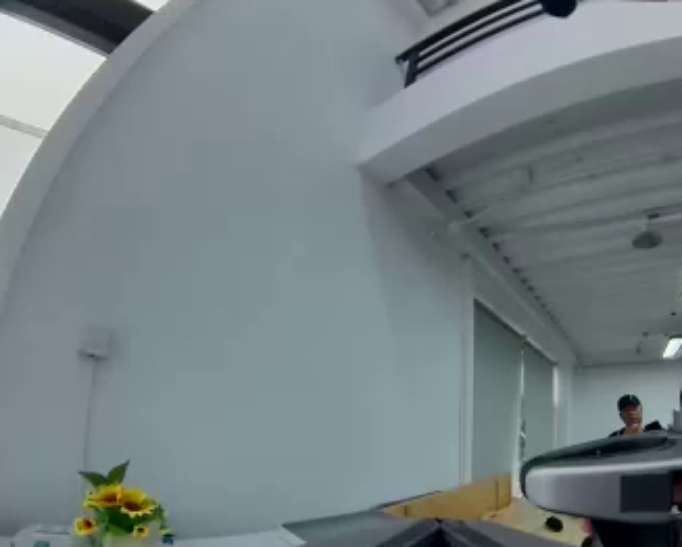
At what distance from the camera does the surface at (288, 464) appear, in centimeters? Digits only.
100.5

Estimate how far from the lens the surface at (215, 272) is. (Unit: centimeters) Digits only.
108.1

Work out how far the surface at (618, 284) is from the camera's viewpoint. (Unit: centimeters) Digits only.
227.6

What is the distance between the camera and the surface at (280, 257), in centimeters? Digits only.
125.8

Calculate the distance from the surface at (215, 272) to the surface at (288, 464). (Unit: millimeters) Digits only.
702

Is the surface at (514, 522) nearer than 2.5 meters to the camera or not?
yes

